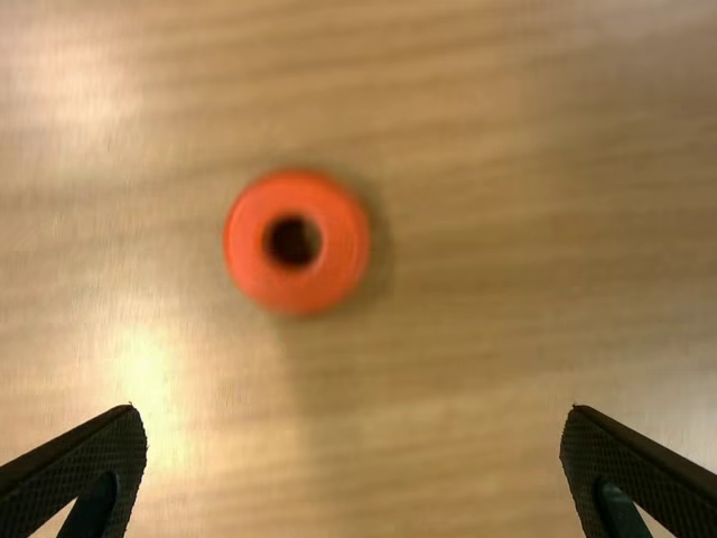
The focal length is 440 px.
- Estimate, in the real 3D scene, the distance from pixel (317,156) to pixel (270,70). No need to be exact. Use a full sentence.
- Measured point to point, pixel (317,156) and pixel (270,70) are 31 millimeters apart.
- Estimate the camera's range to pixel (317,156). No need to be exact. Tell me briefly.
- Looking through the camera, pixel (317,156) is about 140 millimeters away.
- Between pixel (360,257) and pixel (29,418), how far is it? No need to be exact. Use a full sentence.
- The vector from pixel (29,418) to pixel (360,257) has a length of 129 millimeters.
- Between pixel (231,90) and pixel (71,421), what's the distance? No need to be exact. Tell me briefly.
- Going straight from pixel (231,90) to pixel (71,421) covers 125 millimeters.
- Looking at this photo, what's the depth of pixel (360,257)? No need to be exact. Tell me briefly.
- The photo places pixel (360,257) at a depth of 124 millimeters.
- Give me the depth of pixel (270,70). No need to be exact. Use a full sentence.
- From the viewpoint of this photo, pixel (270,70) is 138 millimeters away.
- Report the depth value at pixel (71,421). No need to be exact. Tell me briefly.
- The camera sees pixel (71,421) at a depth of 148 millimeters.
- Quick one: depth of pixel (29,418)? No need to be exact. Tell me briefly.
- The z-distance from the camera to pixel (29,418) is 148 millimeters.
